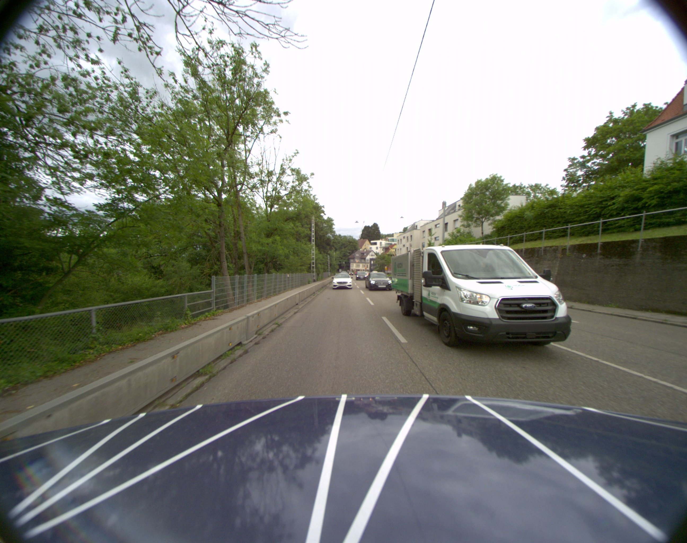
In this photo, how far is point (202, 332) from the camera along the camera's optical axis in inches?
251

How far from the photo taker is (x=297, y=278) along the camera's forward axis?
21.3 metres

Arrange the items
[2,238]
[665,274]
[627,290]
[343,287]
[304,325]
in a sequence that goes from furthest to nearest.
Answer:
[343,287]
[627,290]
[665,274]
[304,325]
[2,238]

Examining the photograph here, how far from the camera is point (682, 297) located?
8453 millimetres

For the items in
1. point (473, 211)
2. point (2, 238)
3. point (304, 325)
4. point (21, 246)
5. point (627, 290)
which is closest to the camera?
point (2, 238)

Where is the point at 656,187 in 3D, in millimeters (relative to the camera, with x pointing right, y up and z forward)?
(14849, 4127, 11500)

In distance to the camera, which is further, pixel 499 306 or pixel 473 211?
pixel 473 211

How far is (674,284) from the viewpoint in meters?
8.72

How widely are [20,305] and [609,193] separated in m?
23.2

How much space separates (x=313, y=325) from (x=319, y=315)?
1.89m

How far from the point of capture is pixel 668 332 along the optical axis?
279 inches

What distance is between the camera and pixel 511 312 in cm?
511

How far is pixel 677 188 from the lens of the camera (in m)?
10.2

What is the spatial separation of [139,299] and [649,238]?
102ft

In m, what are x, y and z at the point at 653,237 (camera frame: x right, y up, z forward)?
(13.42, 1.57, 10.50)

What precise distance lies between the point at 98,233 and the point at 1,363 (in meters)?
2.61

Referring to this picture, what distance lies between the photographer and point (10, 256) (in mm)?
3920

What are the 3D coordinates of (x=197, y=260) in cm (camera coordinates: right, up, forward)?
(-2317, 215, 3802)

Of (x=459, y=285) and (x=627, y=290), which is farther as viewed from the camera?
(x=627, y=290)

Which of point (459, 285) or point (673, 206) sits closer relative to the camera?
point (459, 285)

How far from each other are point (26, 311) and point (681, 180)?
879 inches

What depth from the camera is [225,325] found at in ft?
23.7

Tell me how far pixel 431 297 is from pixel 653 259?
1082 cm
